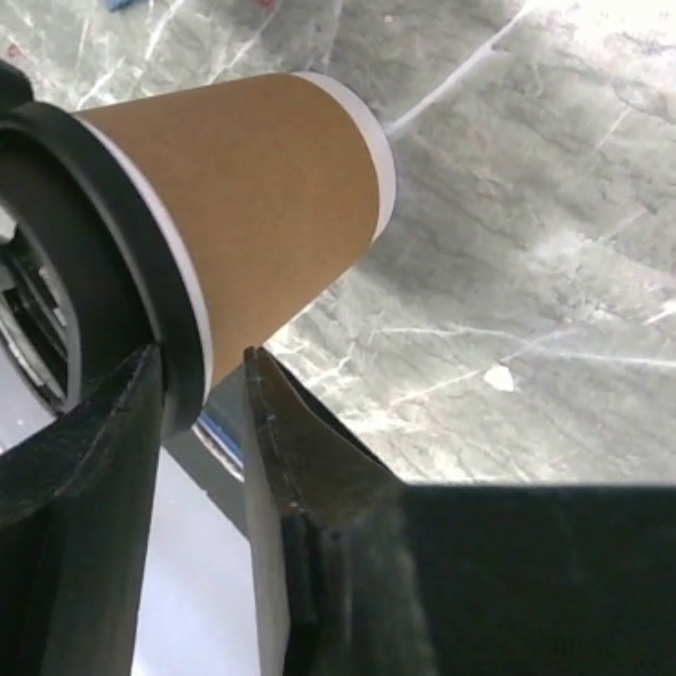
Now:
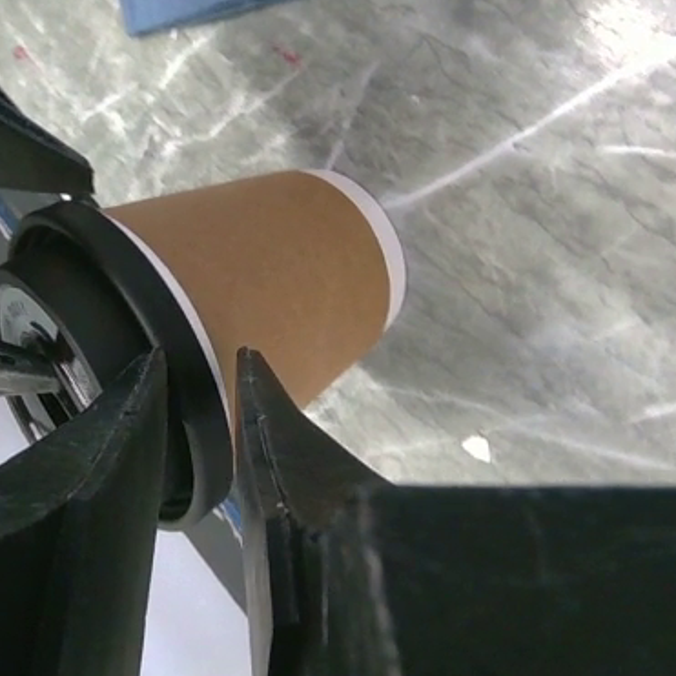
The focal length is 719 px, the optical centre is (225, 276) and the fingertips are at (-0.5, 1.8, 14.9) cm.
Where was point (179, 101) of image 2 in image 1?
[165, 68]
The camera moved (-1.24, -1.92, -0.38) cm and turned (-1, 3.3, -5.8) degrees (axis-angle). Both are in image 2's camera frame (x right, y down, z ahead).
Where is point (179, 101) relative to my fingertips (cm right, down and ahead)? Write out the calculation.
In image 1: (165, 68)
Lens distortion: small
With the camera's turn undone = (165, 68) rotated by (1, -3.3, 5.8) degrees = (145, 46)
Parallax in y = 46 - 101 = -55 px
Pixels from centre = 46 - 276 = -230 px
Depth = (focal length × move down - pixels from centre × move ahead) / parallax = (719 × (-1.92) - (-230) × (-0.38)) / (-55) = (-1380.48 - 87.4) / (-55) = -1467.88 / (-55) = 26.7 cm
Right of the camera = (x - centre x) × depth / focal length = (179 - 225) × 26.7 / 719 = -1.7 cm
Down from the camera = (y - centre y) × depth / focal length = (101 - 276) × 26.7 / 719 = -6.5 cm
Offset = (right, down, depth) - fingertips = (-1.7, -6.5, 26.7) - (-0.5, 1.8, 14.9) = (-1.2, -8.3, 11.8) cm
Between the fingers? no
